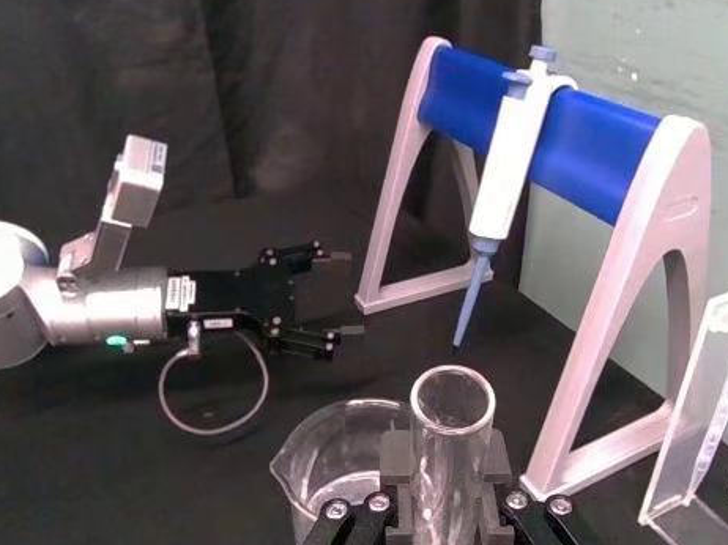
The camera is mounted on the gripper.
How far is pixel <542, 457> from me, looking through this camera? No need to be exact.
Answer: 44cm
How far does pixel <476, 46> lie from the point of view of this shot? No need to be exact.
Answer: 91cm
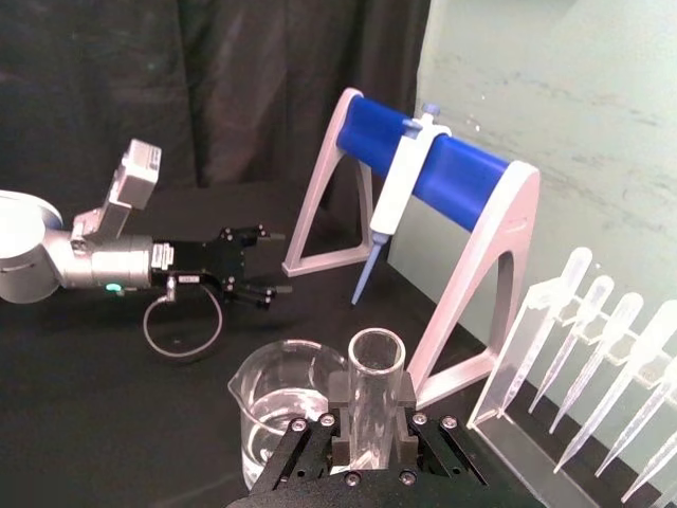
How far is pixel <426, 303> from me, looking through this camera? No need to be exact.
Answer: 62cm
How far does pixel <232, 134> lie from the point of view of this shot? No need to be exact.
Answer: 83cm
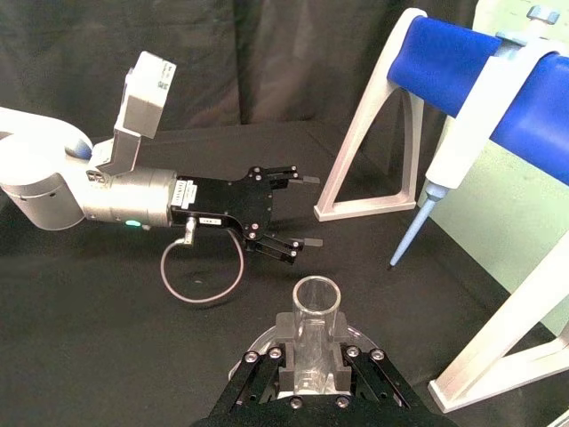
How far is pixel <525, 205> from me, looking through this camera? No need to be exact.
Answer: 68cm
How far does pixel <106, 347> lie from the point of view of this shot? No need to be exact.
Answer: 33cm
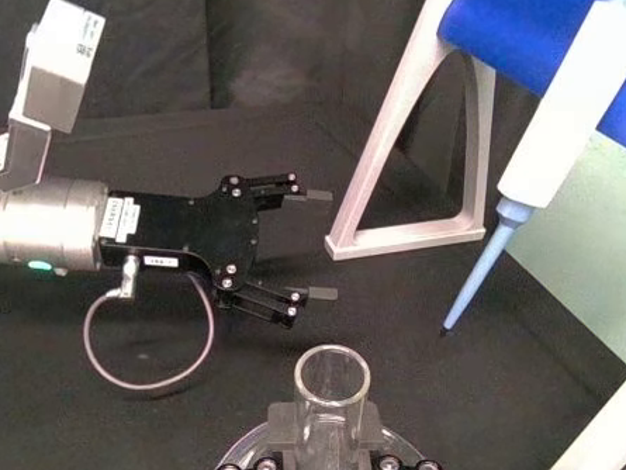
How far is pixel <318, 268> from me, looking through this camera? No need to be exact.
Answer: 51cm
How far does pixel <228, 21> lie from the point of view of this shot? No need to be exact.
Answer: 70cm
